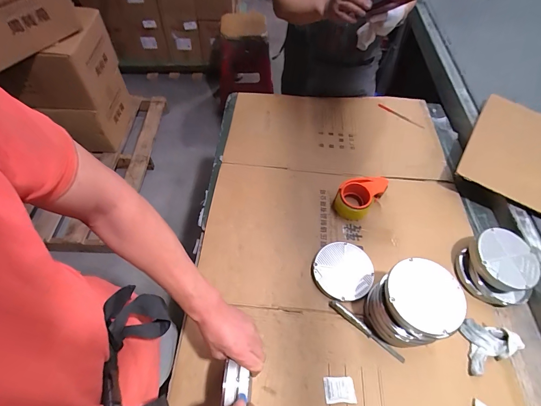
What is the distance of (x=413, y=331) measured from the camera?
1.721ft

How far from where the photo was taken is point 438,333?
50.5 centimetres

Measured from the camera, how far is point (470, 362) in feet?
1.93

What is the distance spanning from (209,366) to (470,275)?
2.017 ft

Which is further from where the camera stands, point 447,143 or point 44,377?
point 447,143

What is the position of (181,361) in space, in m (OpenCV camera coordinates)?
(-0.174, 0.312, 0.577)

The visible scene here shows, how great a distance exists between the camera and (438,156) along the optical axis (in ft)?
3.04

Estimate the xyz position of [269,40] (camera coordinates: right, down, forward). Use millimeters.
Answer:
(-5, -853, 1545)

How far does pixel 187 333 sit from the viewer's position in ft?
1.98

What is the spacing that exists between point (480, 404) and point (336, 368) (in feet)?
0.89

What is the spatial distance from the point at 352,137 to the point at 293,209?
0.35 metres

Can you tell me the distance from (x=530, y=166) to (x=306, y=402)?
97.0cm

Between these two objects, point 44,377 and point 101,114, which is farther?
point 101,114

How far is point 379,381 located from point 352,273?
21.2 centimetres

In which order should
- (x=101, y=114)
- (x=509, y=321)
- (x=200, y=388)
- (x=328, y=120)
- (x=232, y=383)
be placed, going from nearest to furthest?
(x=232, y=383)
(x=200, y=388)
(x=509, y=321)
(x=328, y=120)
(x=101, y=114)

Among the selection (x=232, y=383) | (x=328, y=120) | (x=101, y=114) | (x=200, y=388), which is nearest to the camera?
(x=232, y=383)

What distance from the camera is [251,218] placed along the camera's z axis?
2.432 feet

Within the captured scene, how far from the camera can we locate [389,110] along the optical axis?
1.02 metres

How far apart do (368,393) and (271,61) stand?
1381 mm

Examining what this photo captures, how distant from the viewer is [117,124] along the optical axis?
1.52 metres

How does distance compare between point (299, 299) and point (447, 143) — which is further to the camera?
point (447, 143)

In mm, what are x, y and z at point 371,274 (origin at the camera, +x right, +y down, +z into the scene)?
(230, 164, 672)

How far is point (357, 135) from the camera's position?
0.95m
